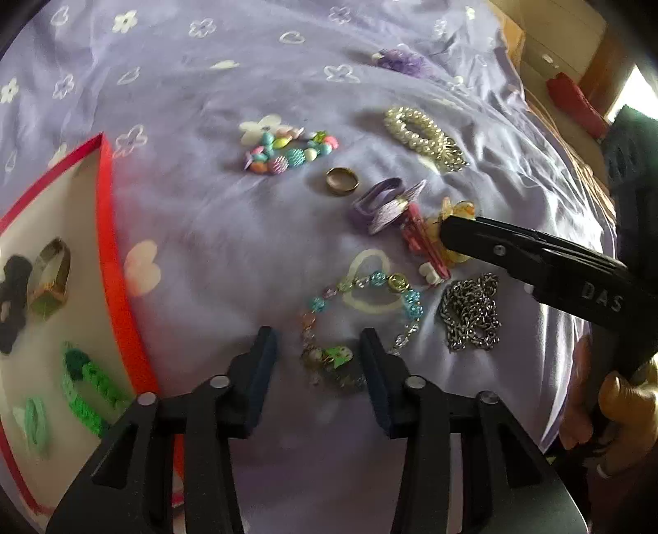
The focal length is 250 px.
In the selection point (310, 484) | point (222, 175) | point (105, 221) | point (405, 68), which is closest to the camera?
point (310, 484)

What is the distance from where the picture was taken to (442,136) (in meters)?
0.199

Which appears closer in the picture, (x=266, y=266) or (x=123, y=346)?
(x=123, y=346)

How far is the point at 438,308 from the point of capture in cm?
13.2

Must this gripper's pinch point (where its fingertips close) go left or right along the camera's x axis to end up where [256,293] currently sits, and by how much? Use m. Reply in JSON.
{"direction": "left", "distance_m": 0.031}

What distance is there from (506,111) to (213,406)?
0.716 metres

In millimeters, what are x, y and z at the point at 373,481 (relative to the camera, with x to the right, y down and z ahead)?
(26, 99, 86)

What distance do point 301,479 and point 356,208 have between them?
14.9 cm

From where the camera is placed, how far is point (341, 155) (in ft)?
0.586

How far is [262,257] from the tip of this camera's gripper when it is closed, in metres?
0.052

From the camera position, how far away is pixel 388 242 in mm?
149

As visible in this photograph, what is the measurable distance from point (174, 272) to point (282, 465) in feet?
0.381

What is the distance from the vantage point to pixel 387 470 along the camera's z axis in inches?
3.51

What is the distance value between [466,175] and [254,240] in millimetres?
193

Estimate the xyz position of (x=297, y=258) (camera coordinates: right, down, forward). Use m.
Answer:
(-0.011, -0.006, 0.139)

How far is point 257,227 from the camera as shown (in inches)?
5.75

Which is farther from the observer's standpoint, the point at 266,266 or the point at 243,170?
the point at 243,170

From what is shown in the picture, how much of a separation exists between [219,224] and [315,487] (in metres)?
0.152

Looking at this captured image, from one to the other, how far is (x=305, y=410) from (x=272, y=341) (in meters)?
0.036

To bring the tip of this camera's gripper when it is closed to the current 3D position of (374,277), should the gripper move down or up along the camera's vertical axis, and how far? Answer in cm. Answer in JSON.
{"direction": "up", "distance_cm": 3.1}

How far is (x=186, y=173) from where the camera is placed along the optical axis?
0.160 metres

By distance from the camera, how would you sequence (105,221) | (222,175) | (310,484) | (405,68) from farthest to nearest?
(405,68) > (222,175) > (105,221) > (310,484)

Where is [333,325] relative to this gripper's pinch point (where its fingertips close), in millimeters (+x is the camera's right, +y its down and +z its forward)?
(8, -7, -7)

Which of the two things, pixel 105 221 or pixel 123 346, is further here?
pixel 105 221

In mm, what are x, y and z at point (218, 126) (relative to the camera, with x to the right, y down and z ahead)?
(-85, -124, 182)

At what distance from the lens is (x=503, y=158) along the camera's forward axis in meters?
0.218

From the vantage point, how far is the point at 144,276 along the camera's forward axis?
0.126 m
